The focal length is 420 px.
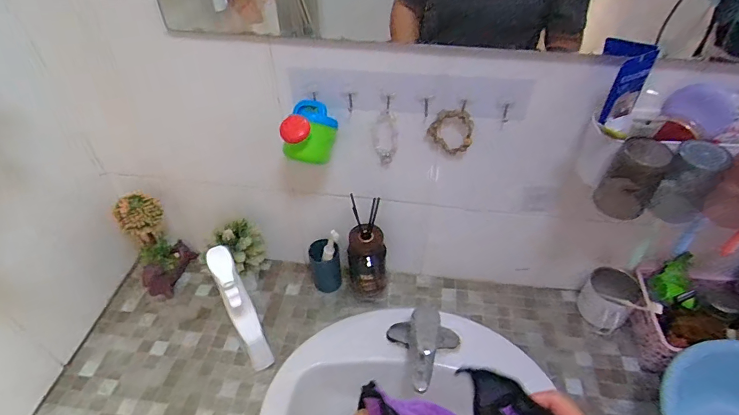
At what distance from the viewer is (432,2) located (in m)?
1.086

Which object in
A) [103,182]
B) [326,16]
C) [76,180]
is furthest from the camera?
[326,16]

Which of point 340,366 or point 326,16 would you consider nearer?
point 340,366

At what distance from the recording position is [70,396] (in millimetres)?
703

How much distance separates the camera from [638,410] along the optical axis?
650 millimetres

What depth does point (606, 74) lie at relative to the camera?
0.500 m

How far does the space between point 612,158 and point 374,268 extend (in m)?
0.420

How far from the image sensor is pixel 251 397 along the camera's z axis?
0.695 meters

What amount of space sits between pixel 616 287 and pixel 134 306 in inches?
34.97

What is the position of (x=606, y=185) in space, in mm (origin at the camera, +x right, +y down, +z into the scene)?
(317, -30, 563)

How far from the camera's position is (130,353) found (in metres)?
0.751

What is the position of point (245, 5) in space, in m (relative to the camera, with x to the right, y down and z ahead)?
(-0.325, -0.533, 1.108)

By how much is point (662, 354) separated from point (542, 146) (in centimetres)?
38.5

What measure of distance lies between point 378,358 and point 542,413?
0.371 meters

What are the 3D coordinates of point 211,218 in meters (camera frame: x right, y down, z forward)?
(-0.311, 0.022, 0.829)

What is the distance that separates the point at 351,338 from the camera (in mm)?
750

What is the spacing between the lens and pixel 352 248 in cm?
75.2

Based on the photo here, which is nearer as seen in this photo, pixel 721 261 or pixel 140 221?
pixel 721 261

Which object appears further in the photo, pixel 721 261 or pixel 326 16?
pixel 326 16

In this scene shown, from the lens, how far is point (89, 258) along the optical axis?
0.775m

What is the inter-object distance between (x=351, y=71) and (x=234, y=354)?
1.731ft

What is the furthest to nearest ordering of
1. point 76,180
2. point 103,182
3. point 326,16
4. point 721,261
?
point 326,16 → point 103,182 → point 76,180 → point 721,261

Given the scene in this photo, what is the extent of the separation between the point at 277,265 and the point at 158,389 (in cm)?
30.3
